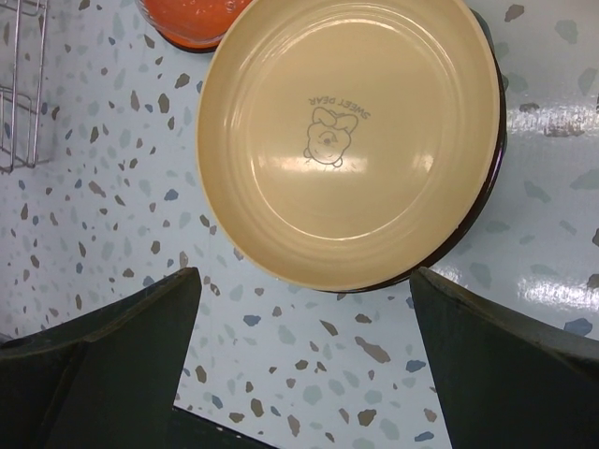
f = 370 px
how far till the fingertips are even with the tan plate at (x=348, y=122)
about 117 millimetres
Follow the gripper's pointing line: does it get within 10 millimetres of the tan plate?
no
